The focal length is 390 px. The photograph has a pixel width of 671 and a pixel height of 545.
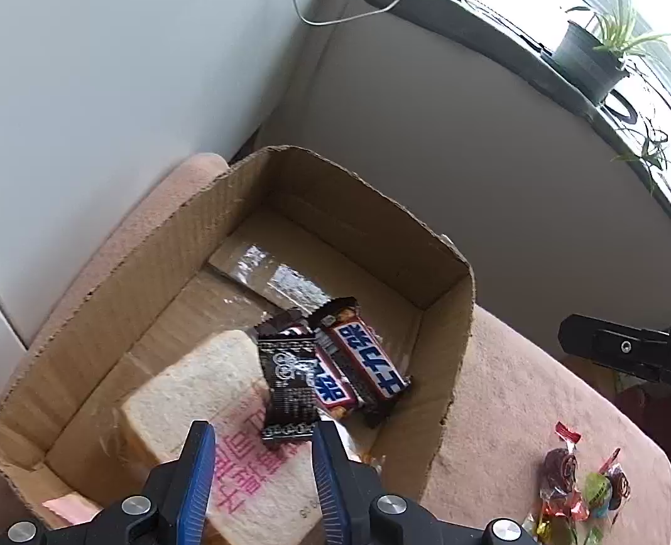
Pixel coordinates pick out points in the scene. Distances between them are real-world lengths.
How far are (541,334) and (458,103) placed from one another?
2.140 feet

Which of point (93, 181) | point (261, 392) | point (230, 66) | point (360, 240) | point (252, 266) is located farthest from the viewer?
point (230, 66)

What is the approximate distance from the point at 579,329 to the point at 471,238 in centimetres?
66.7

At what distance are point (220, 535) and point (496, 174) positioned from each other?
71.2cm

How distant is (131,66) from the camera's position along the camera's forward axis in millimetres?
176

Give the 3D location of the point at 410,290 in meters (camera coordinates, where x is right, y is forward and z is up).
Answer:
(0.058, 0.297, -0.013)

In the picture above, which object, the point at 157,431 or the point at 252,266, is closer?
the point at 157,431

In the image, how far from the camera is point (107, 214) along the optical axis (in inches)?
9.03

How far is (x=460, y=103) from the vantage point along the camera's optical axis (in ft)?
1.952

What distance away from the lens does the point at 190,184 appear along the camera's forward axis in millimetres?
291

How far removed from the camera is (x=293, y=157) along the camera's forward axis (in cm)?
26.5

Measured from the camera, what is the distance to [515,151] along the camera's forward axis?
2.049 feet

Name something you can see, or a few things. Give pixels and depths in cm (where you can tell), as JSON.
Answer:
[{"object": "potted plant", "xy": [592, 54]}, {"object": "cardboard box", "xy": [453, 368], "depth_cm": 20.9}, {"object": "bagged bread slice", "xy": [196, 393], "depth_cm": 16.1}, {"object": "small black packet", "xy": [287, 387], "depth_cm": 16.4}]

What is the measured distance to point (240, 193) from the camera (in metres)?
0.247

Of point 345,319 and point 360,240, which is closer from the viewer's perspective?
point 345,319

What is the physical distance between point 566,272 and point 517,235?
16.2 centimetres

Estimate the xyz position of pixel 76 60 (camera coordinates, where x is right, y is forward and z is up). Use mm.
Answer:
(-109, 127, 104)

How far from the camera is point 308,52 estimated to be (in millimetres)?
595
